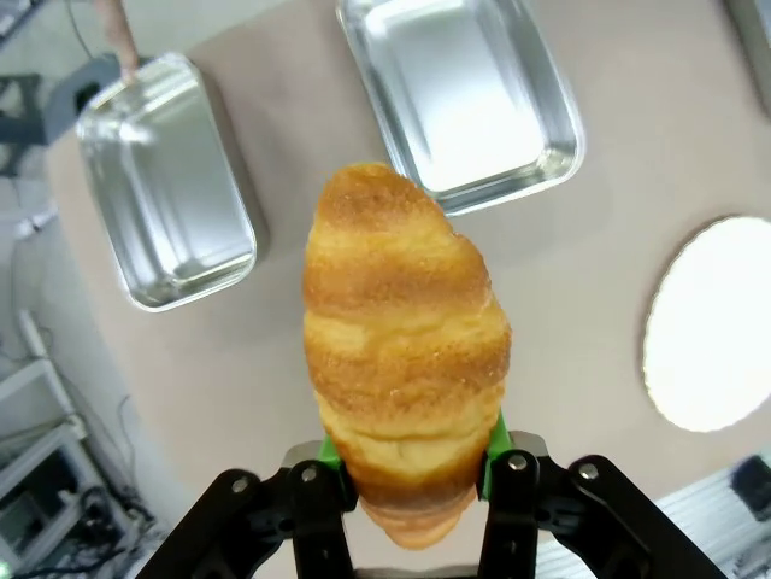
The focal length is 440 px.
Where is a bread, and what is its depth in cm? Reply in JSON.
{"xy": [404, 350], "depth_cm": 10.3}
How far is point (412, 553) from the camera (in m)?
0.438
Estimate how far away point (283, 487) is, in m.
0.102
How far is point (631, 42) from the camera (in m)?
0.287
